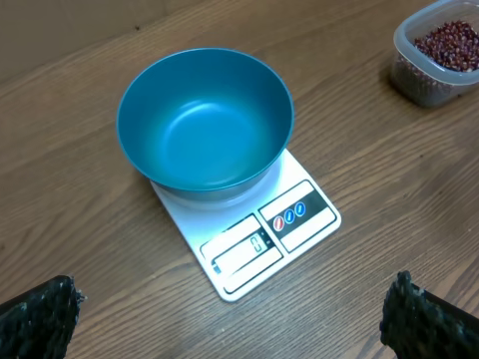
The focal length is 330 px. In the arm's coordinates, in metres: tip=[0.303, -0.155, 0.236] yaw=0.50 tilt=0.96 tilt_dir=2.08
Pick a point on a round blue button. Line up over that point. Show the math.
Round blue button: pixel (299, 208)
Where the gripper would land: (237, 339)
Error right in the picture ≈ 0.067 m
Error up in the picture ≈ 0.126 m
Picture right, in the arm's axes = (cos(yaw), sin(yaw)) = (cos(0.50), sin(0.50)) = (0.878, 0.479)
Picture up, in the arm's axes = (-sin(yaw), cos(yaw)) = (-0.479, 0.878)
Move = error right × picture right + error up × picture up = 0.067 × (0.878, 0.479) + 0.126 × (-0.479, 0.878) = (-0.002, 0.143) m
Target = tip + move = (0.303, -0.155) + (-0.002, 0.143) = (0.301, -0.012) m
Distance to move = √((-0.002)² + 0.143²) = 0.143 m
Lined up before moving (within 0.02 m)? 0.143 ≥ 0.02, so no
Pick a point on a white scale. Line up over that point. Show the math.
White scale: pixel (248, 232)
Where the gripper would land: (237, 339)
Error right in the picture ≈ 0.012 m
Error up in the picture ≈ 0.098 m
Picture right, in the arm's axes = (cos(yaw), sin(yaw)) = (cos(0.50), sin(0.50)) = (0.878, 0.479)
Picture up, in the arm's axes = (-sin(yaw), cos(yaw)) = (-0.479, 0.878)
Move = error right × picture right + error up × picture up = 0.012 × (0.878, 0.479) + 0.098 × (-0.479, 0.878) = (-0.036, 0.092) m
Target = tip + move = (0.303, -0.155) + (-0.036, 0.092) = (0.267, -0.063) m
Distance to move = √((-0.036)² + 0.092²) = 0.099 m
Lined up before moving (within 0.02 m)? 0.099 ≥ 0.02, so no
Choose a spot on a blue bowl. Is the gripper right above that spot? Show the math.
Blue bowl: pixel (207, 113)
Where the gripper would land: (237, 339)
Error right in the picture ≈ -0.037 m
Error up in the picture ≈ 0.235 m
Picture right, in the arm's axes = (cos(yaw), sin(yaw)) = (cos(0.50), sin(0.50)) = (0.878, 0.479)
Picture up, in the arm's axes = (-sin(yaw), cos(yaw)) = (-0.479, 0.878)
Move = error right × picture right + error up × picture up = -0.037 × (0.878, 0.479) + 0.235 × (-0.479, 0.878) = (-0.145, 0.189) m
Target = tip + move = (0.303, -0.155) + (-0.145, 0.189) = (0.158, 0.034) m
Distance to move = √((-0.145)² + 0.189²) = 0.238 m
Lined up (within 0.02 m)? 0.238 ≥ 0.02, so no
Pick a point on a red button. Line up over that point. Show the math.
Red button: pixel (277, 223)
Where the gripper would land: (237, 339)
Error right in the picture ≈ 0.042 m
Error up in the picture ≈ 0.109 m
Picture right, in the arm's axes = (cos(yaw), sin(yaw)) = (cos(0.50), sin(0.50)) = (0.878, 0.479)
Picture up, in the arm's axes = (-sin(yaw), cos(yaw)) = (-0.479, 0.878)
Move = error right × picture right + error up × picture up = 0.042 × (0.878, 0.479) + 0.109 × (-0.479, 0.878) = (-0.015, 0.116) m
Target = tip + move = (0.303, -0.155) + (-0.015, 0.116) = (0.288, -0.039) m
Distance to move = √((-0.015)² + 0.116²) = 0.117 m
Lined up before moving (within 0.02 m)? 0.117 ≥ 0.02, so no
